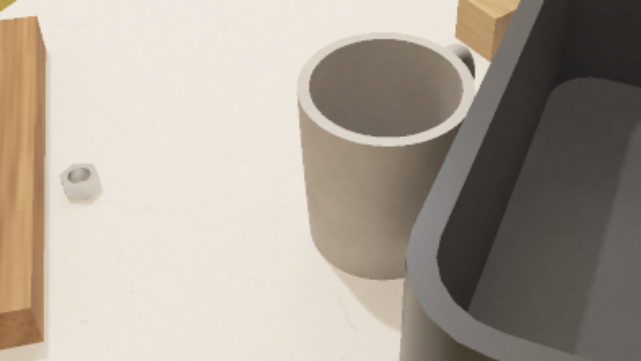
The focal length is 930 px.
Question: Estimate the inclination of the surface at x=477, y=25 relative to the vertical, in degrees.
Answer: 0°

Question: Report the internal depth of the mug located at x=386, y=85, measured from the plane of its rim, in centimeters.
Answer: 8 centimetres

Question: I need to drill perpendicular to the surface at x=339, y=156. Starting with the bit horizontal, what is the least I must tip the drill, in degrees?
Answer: 1°

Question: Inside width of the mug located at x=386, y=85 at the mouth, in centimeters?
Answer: 6 centimetres

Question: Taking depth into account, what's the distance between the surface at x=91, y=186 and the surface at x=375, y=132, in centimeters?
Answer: 13 centimetres

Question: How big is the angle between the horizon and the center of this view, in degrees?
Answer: 45°

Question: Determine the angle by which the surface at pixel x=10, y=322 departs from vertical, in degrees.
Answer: 0°

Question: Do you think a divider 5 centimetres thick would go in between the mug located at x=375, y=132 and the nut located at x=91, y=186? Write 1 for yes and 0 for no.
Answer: 1

